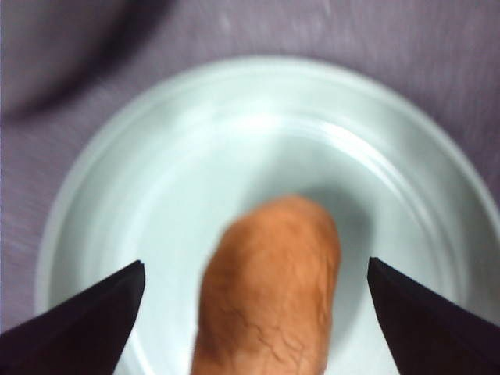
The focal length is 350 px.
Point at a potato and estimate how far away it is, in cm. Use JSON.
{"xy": [269, 290], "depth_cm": 11.3}
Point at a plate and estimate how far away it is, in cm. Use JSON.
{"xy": [157, 188], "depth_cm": 18.0}
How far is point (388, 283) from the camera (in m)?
0.108
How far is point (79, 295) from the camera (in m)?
0.098
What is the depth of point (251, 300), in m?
0.114
